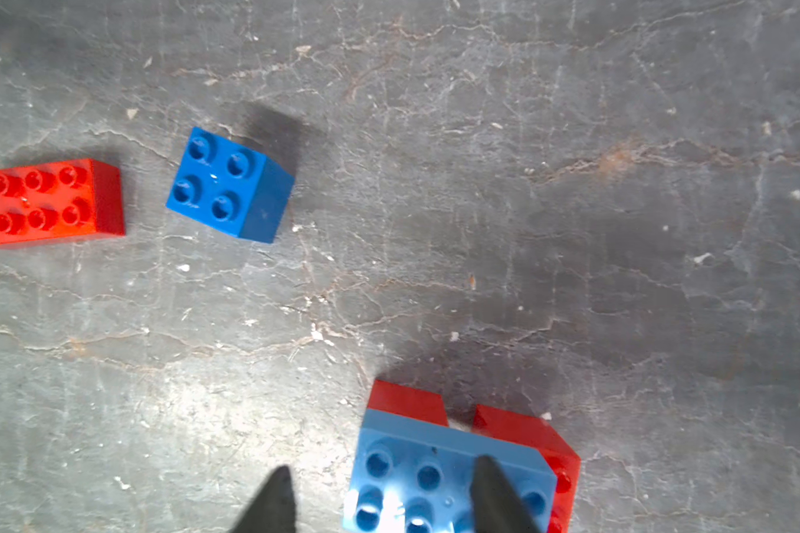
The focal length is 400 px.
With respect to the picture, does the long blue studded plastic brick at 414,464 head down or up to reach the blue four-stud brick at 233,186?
up
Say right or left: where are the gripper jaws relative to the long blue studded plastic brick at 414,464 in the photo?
left
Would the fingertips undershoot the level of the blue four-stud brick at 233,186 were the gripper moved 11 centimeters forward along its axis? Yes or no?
no
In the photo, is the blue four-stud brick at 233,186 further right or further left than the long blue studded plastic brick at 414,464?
left
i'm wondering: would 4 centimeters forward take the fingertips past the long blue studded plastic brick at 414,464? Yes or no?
yes
